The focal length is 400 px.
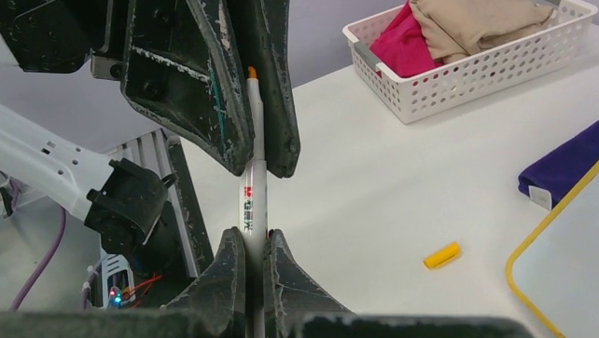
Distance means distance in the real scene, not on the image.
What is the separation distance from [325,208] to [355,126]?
168mm

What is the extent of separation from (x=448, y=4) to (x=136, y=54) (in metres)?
0.57

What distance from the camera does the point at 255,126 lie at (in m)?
0.13

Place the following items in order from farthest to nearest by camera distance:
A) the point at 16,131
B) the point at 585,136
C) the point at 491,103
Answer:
1. the point at 491,103
2. the point at 585,136
3. the point at 16,131

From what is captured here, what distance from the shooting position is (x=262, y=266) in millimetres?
103

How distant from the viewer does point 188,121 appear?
0.519 ft

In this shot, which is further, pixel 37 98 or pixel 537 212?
pixel 37 98

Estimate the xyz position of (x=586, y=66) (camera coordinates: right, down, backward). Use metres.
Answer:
(0.418, -0.149, -0.639)

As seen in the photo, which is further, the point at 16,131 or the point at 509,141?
the point at 509,141

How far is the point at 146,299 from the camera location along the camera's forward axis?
46.8 cm

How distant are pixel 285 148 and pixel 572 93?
0.61 metres

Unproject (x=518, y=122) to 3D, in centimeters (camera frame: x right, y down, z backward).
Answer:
(29.6, -6.3, -58.1)

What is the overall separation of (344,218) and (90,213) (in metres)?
0.30

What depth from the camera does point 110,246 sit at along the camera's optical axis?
1.389 ft

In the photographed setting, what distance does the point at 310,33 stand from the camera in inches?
30.09

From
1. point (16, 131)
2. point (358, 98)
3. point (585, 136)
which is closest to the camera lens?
point (16, 131)

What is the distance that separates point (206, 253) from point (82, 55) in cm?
32.4

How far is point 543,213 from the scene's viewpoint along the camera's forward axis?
1.539ft

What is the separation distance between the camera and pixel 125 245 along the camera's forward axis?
1.379ft

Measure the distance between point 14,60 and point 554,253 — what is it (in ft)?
1.49

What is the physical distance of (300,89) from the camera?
2.457ft

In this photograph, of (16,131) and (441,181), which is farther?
(441,181)

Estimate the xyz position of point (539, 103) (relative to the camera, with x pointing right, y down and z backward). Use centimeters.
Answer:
(33.3, -9.0, -59.9)
